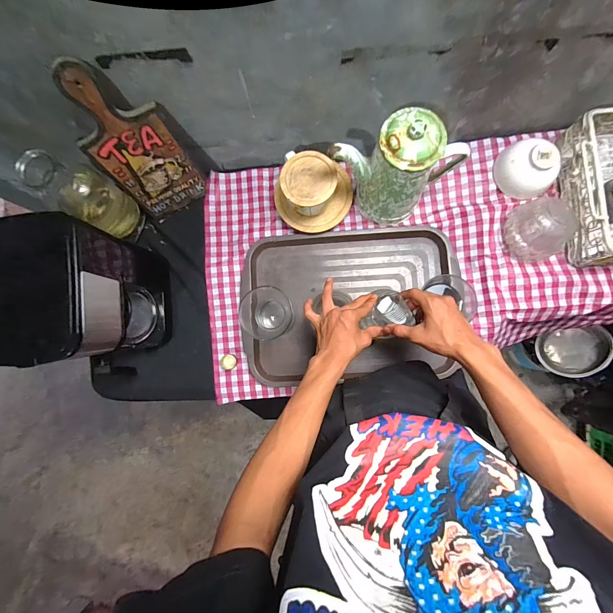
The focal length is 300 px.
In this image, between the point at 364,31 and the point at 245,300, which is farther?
the point at 245,300

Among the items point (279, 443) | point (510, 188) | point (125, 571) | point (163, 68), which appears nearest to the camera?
point (279, 443)

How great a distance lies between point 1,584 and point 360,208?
6.060 ft

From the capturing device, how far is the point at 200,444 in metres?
1.26

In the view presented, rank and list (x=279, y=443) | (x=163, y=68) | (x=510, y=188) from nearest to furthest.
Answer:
1. (x=279, y=443)
2. (x=163, y=68)
3. (x=510, y=188)

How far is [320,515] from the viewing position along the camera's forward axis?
269 mm

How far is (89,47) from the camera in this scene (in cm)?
38.0

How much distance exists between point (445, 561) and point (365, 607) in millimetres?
73

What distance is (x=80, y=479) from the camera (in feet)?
4.08

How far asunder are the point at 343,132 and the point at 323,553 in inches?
24.67

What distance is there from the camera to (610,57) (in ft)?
1.42

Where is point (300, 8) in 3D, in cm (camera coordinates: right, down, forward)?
(-0.7, -34.5, 35.0)

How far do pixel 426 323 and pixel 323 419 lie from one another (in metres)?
0.20

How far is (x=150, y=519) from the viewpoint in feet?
3.99

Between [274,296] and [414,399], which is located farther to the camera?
[274,296]

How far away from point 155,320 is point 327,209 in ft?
1.32

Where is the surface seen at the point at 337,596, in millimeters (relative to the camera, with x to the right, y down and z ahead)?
(22, 205, 214)

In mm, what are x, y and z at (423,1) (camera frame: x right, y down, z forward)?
(135, -352, 349)

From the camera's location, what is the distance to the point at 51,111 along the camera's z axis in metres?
0.47

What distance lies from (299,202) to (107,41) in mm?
317

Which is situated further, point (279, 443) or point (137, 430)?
point (137, 430)

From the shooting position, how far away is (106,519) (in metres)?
1.23

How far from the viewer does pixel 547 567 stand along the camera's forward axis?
0.765ft
